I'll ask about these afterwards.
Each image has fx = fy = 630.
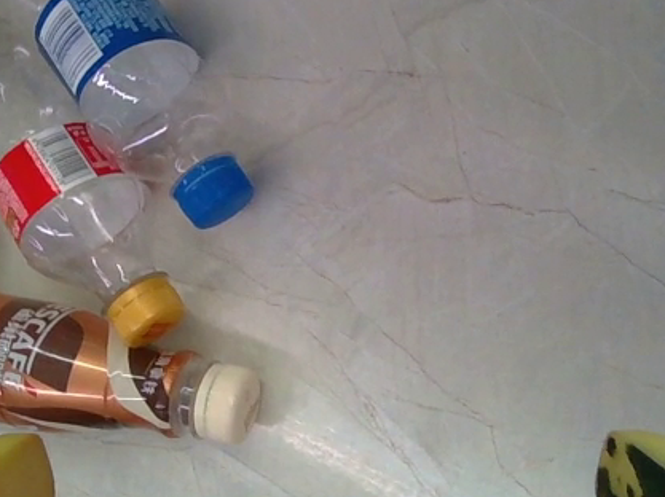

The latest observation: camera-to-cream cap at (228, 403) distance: 25 centimetres
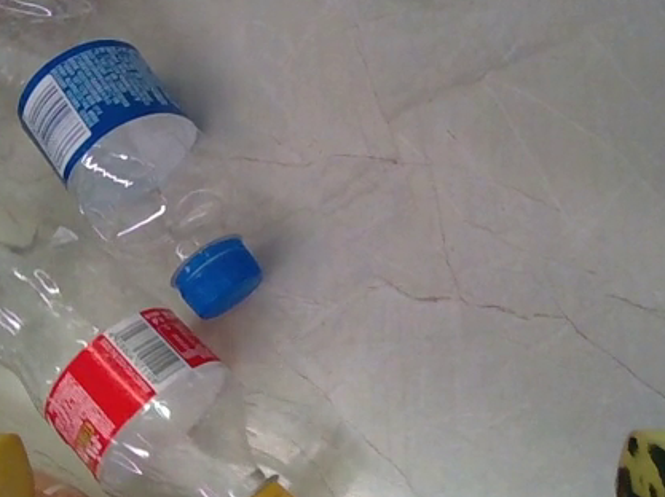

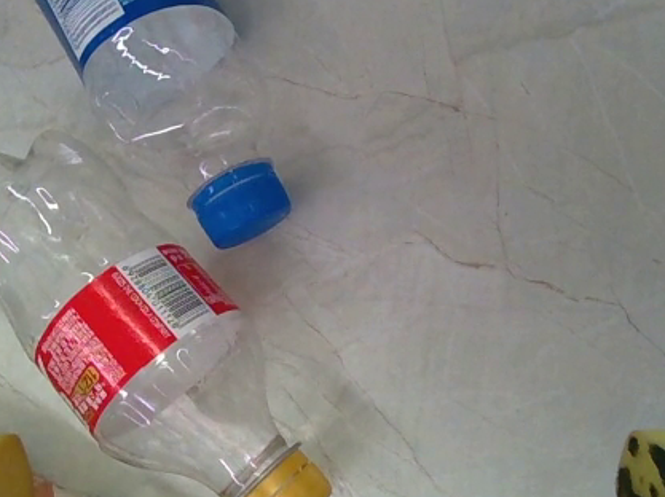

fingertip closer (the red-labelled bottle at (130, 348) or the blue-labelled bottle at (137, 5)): the red-labelled bottle
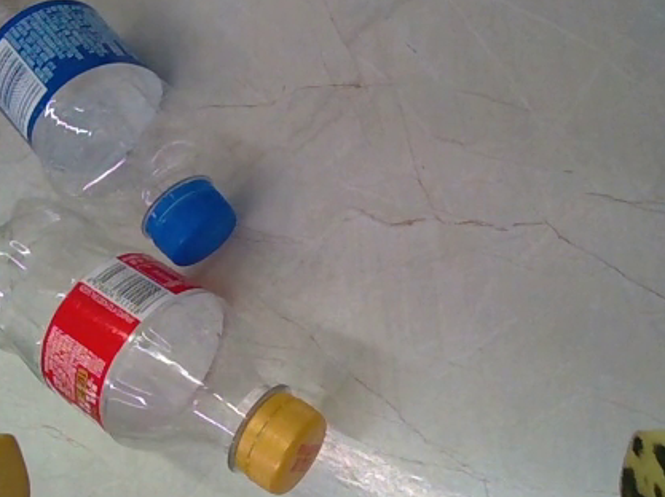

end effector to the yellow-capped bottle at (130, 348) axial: 10 centimetres
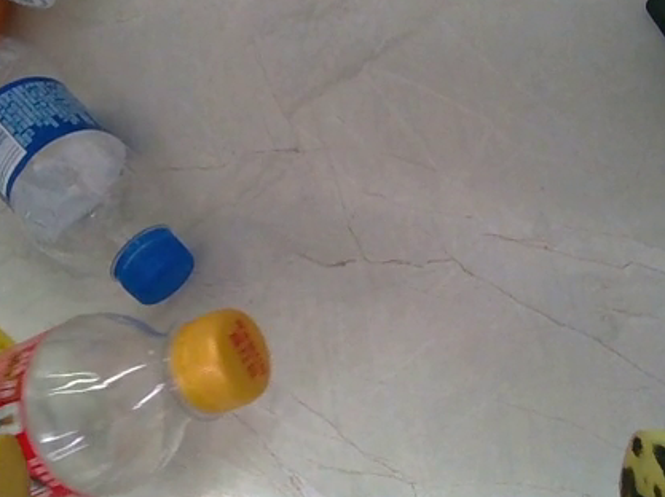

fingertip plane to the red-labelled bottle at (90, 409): 8 centimetres
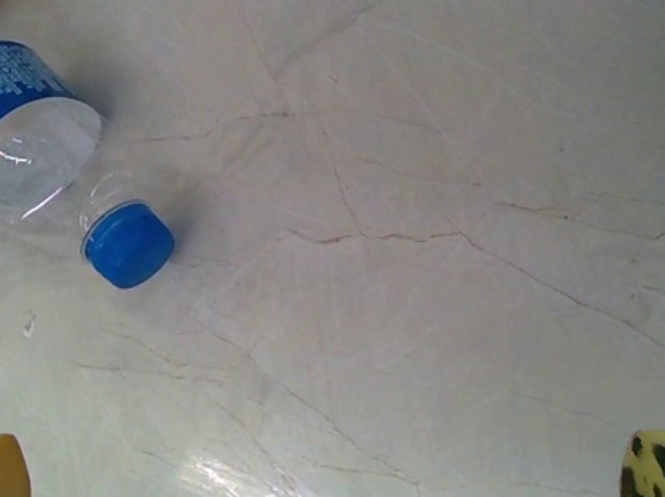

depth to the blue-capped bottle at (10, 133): 24 centimetres
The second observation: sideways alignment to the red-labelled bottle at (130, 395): 6 centimetres left
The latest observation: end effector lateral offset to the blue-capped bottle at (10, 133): 12 centimetres left
